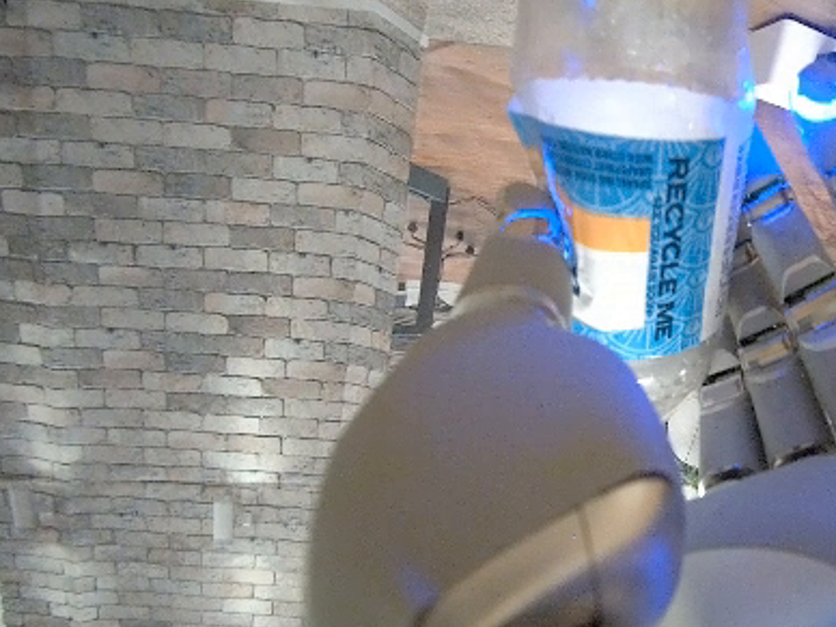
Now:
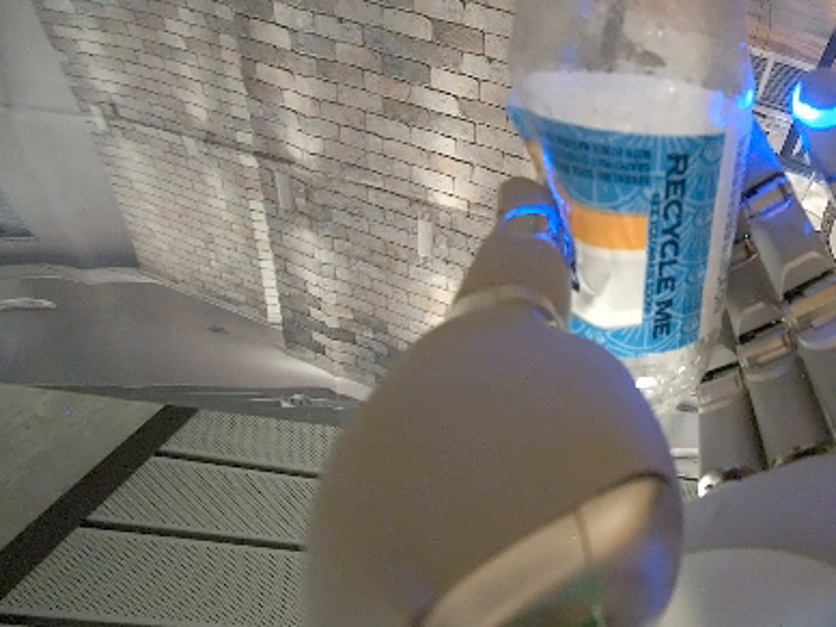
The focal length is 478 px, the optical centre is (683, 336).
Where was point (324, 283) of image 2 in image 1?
[77, 599]
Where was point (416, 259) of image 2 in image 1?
[212, 545]
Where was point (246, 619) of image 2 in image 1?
out of view
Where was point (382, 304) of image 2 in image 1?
[164, 605]
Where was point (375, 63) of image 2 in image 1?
[157, 363]
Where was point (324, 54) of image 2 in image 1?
[87, 364]
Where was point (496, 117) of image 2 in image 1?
[308, 389]
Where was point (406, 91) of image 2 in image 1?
[196, 383]
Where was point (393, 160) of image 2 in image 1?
[179, 450]
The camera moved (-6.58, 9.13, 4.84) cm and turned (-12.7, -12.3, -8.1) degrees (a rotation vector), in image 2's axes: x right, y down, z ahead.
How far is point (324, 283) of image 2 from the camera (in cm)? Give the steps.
Same point in image 1: (77, 599)
Lens distortion: small, but non-square pixels can throw off triangulation
Depth ≈ 54.5 cm
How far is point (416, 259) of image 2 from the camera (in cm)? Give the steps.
Same point in image 1: (212, 545)
Lens distortion: small, but non-square pixels can throw off triangulation
Depth ≈ 53.9 cm
